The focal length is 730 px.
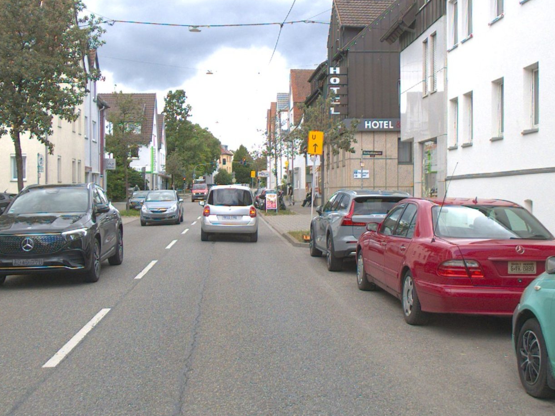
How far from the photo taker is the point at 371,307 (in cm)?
972

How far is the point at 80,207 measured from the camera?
1413 centimetres

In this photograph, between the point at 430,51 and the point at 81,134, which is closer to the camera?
the point at 430,51

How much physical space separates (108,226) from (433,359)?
7717 mm

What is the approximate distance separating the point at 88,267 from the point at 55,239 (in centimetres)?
70

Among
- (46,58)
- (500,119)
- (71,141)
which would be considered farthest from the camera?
(71,141)

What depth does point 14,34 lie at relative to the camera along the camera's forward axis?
21016mm

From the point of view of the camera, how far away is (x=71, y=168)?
42081 mm

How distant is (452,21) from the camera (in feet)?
70.9

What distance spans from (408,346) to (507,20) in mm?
12097

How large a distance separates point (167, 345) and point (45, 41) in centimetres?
1658

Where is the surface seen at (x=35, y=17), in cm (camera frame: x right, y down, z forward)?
(-714, -535, 2111)

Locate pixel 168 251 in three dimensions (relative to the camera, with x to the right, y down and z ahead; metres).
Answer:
(-2.67, 1.03, 17.85)

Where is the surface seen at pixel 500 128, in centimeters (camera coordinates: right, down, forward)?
(548, -186, 1821)

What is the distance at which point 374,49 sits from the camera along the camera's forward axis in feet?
127

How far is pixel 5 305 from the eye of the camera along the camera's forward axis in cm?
1005

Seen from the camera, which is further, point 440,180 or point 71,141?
point 71,141

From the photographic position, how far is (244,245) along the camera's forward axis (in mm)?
20205

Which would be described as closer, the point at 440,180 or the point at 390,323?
the point at 390,323

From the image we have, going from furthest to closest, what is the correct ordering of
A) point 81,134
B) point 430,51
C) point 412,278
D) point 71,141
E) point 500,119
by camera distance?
point 81,134, point 71,141, point 430,51, point 500,119, point 412,278

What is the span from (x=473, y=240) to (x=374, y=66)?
105 feet

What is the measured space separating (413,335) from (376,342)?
1.92 feet

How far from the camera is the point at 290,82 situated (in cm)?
7290
